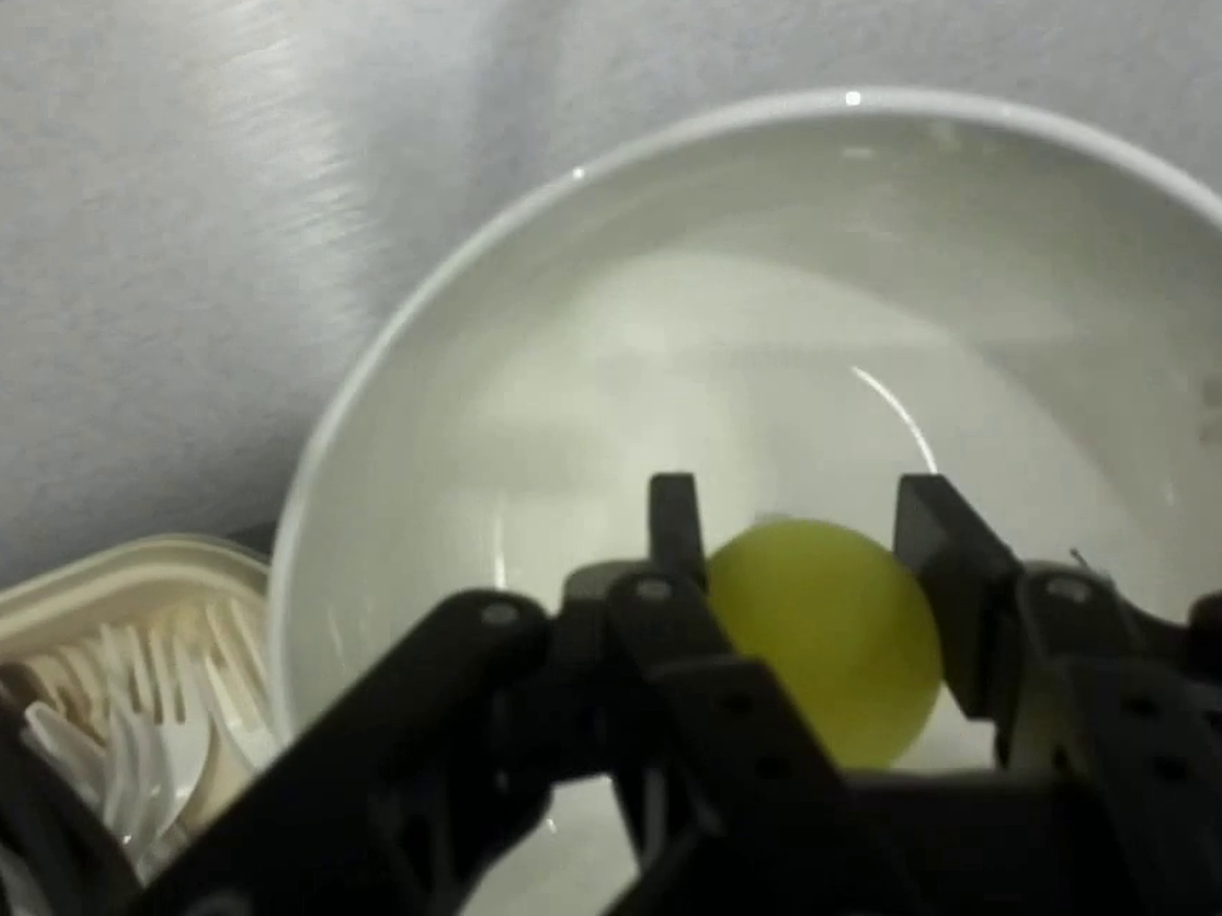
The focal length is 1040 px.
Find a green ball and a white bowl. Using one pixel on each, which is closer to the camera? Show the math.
Green ball: pixel (819, 604), depth ≈ 14.7 cm
White bowl: pixel (858, 287), depth ≈ 20.7 cm
Depths: 14.7 < 20.7
Closer to the camera: green ball
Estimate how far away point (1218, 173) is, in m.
0.218
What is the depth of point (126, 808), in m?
0.240
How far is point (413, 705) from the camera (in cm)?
10.3
